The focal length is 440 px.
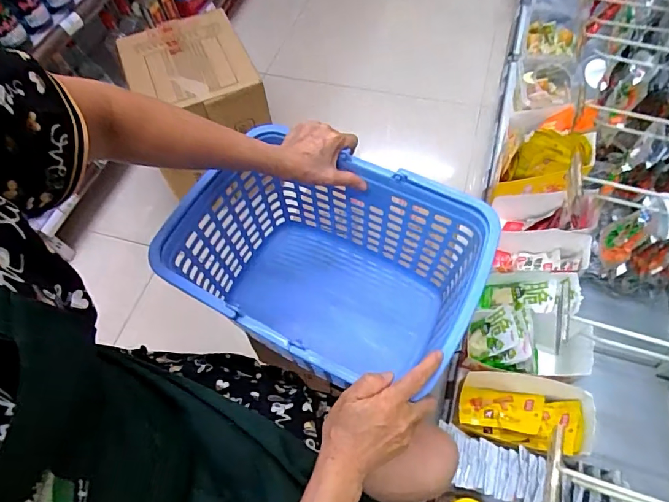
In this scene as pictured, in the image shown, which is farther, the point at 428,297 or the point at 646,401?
the point at 646,401

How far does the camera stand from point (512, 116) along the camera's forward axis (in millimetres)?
1214

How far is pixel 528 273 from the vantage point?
0.914 m

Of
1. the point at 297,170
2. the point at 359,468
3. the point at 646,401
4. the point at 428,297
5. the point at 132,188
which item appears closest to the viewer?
the point at 359,468

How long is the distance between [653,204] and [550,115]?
0.573 metres

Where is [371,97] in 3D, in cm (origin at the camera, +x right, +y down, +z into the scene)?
(14.0, -58.6, 166.5)

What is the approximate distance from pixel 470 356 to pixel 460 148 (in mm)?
972

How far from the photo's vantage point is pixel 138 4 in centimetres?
140.1

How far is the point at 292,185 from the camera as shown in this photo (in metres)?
0.734

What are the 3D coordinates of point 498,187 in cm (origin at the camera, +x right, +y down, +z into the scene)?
(39.0, -15.1, 103.5)

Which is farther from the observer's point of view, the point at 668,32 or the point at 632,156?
the point at 668,32

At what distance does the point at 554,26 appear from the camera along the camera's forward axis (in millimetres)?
1397

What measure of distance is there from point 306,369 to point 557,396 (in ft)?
1.591

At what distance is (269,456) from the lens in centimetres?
48.4

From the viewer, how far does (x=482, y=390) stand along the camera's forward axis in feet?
2.947

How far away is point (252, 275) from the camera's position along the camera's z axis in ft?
2.572

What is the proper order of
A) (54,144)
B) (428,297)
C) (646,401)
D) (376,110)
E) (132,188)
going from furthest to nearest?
(376,110) → (132,188) → (646,401) → (428,297) → (54,144)

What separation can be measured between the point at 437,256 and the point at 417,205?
112mm

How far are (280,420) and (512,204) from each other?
806mm

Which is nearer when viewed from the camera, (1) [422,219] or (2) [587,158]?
(1) [422,219]

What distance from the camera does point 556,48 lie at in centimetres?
135.9

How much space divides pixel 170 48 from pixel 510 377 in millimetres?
1130

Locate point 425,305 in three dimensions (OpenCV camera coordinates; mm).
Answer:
(152, 91, 728)
